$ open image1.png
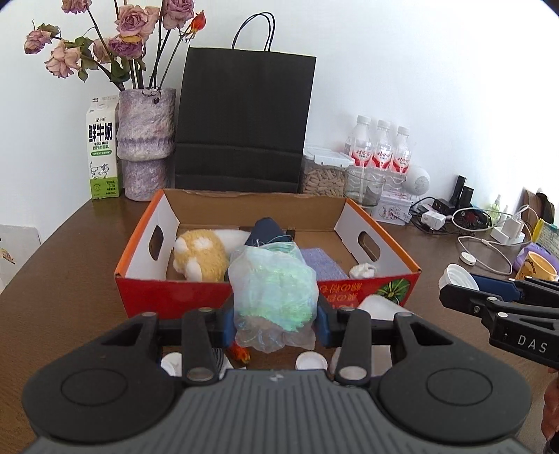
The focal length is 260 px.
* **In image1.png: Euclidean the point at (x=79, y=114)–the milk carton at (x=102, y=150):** 0.190 m
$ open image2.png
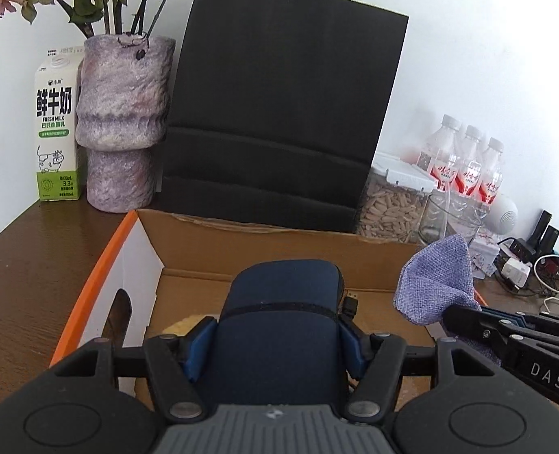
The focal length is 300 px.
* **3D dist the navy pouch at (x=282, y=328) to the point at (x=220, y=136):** 0.287 m
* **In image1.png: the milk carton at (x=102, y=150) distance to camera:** 0.456 m
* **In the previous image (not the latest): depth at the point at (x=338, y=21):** 0.461 m
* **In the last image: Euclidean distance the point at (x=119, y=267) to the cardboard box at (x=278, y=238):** 0.148 m
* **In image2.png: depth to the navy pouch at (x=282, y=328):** 0.113 m
